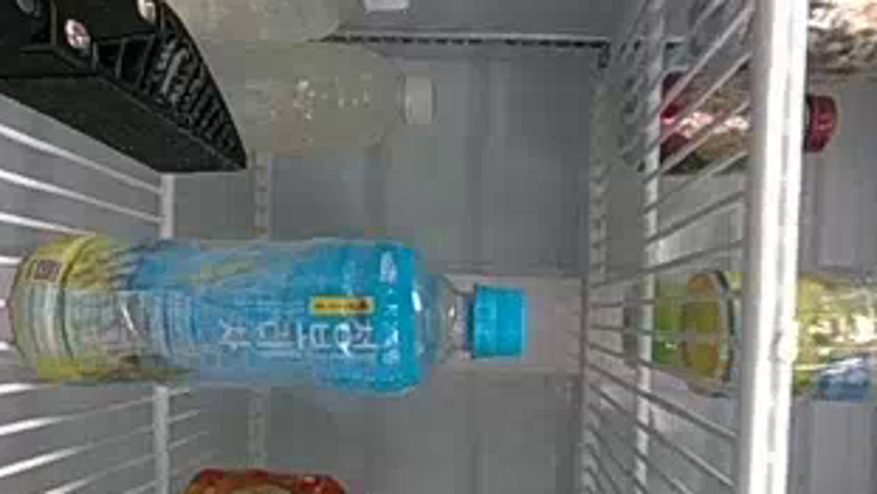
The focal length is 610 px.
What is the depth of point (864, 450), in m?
0.54
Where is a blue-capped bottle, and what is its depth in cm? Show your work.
Position in the image: (325, 314)
Endpoints: (12, 312), (525, 317)
Span in pixels = √((525 − 12)² + (317 − 312)²) = 513 px
Physical span ≈ 20.6 cm
Distance = focal length × physical span / span in pixels = 610 × 20.6 / 513 = 24.5 cm
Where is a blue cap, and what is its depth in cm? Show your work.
Position in the image: (497, 303)
Endpoints: (499, 289), (499, 354)
Span in pixels = 354 − 289 = 65 px
Physical span ≈ 2.7 cm
Distance = focal length × physical span / span in pixels = 610 × 2.7 / 65 = 25.3 cm
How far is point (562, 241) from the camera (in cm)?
53.5
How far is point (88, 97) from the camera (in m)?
0.13
